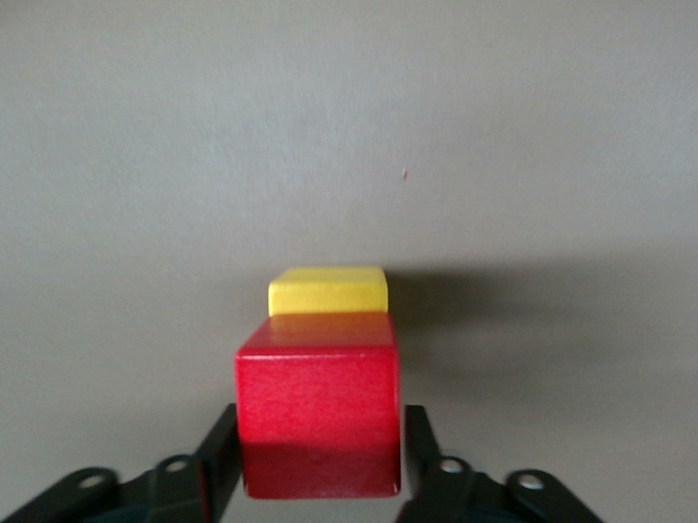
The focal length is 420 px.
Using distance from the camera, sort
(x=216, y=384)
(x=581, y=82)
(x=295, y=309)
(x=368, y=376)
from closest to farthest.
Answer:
(x=368, y=376) < (x=295, y=309) < (x=581, y=82) < (x=216, y=384)

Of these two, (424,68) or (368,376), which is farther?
(424,68)

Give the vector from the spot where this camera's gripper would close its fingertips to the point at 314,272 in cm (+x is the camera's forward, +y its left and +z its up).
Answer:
(3.6, 0.7, 5.9)

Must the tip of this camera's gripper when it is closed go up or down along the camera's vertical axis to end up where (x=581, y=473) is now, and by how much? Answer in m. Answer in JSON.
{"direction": "down", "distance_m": 0.051}

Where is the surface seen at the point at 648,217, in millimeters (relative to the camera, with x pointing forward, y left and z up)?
(207, -146, 24)

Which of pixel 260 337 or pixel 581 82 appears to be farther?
pixel 581 82

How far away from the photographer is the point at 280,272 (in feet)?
0.71

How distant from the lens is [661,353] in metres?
0.22

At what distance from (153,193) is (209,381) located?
10.3 centimetres

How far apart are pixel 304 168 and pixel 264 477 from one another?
0.14m

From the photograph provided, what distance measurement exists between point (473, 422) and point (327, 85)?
18.8 cm

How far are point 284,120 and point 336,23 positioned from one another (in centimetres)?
5.1

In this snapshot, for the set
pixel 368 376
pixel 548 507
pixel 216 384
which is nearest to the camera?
pixel 548 507

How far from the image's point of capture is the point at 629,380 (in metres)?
0.22

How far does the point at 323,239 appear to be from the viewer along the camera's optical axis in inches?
8.39

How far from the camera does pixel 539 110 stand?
0.660 feet

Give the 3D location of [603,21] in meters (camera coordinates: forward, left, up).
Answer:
(0.195, -0.117, 0.114)

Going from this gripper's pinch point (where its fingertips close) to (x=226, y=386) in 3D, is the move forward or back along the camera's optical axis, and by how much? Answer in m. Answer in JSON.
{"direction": "forward", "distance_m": 0.062}

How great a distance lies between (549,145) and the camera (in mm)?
203

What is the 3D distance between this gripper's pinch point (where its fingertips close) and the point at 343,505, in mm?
100

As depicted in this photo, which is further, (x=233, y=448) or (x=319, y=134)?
(x=319, y=134)

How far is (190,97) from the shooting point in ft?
0.67

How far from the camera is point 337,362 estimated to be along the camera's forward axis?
12.7cm

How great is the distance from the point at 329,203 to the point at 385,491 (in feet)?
0.43

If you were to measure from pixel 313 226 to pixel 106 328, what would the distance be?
124 mm

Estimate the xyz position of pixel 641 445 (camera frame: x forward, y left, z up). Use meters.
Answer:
(0.225, -0.155, -0.096)

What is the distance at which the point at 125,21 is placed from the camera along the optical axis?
20.0 cm
